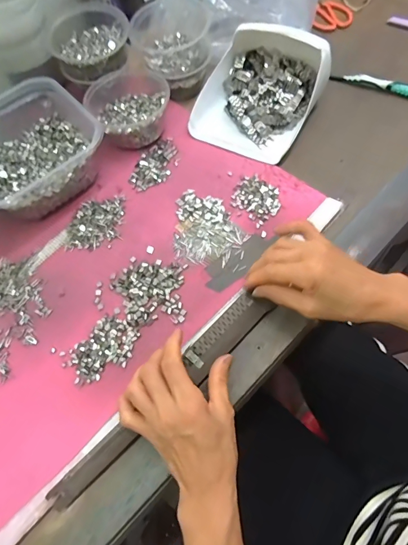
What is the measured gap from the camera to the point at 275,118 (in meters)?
0.506

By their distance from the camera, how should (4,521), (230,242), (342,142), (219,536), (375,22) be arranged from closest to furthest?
1. (219,536)
2. (4,521)
3. (230,242)
4. (342,142)
5. (375,22)

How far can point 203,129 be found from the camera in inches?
20.43

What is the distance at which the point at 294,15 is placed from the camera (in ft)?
1.990

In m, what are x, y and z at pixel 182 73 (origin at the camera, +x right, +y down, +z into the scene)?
(-0.032, -0.291, 0.535)

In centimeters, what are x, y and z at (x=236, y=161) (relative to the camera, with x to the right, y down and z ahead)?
(4.5, -15.2, 49.8)

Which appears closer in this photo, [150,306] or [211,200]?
[150,306]

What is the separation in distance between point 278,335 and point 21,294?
302 mm

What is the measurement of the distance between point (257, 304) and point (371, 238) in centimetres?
16.4

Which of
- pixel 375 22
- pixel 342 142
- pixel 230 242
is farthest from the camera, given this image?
pixel 375 22

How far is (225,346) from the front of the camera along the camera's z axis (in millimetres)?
380

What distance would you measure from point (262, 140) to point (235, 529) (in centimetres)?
44.9

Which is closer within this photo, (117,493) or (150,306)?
(117,493)

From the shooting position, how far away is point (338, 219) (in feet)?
1.486

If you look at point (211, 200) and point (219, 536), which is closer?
point (219, 536)

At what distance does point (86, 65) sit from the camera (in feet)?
1.670

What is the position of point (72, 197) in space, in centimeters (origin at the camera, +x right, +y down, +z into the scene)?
(-17.6, -10.0, 48.9)

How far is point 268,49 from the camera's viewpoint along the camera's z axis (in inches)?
21.11

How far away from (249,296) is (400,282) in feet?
0.479

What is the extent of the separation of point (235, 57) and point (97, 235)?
1.104ft

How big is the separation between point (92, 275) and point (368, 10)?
651 millimetres

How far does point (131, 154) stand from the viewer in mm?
516

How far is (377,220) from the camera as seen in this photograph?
444 millimetres
